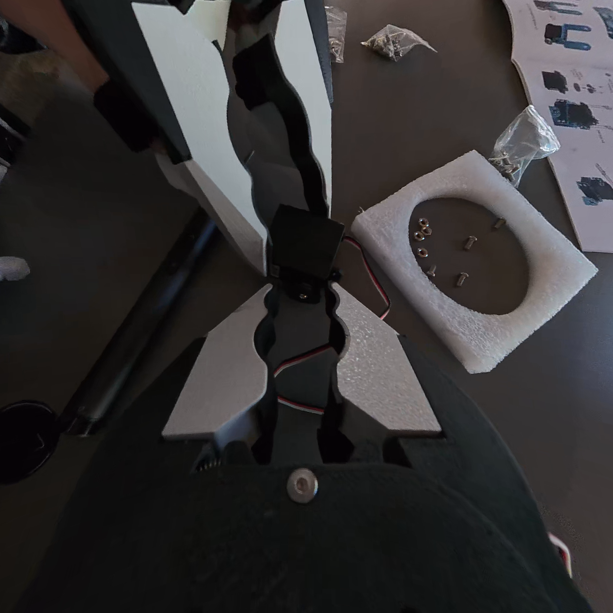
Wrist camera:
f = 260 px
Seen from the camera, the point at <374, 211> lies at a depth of 16.5 cm.
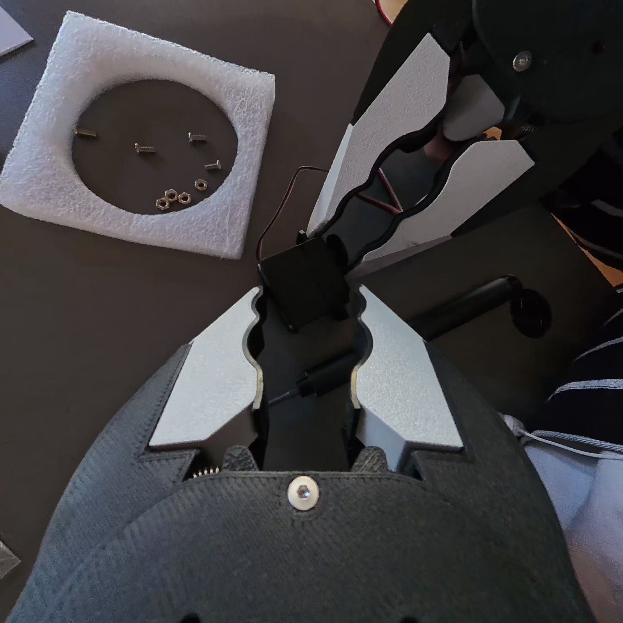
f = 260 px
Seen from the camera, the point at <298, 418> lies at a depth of 14.9 cm.
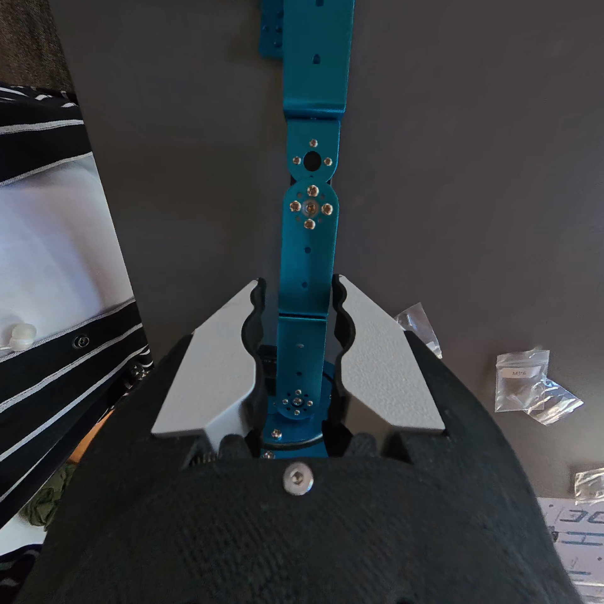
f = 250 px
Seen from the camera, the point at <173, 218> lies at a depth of 18.6 cm.
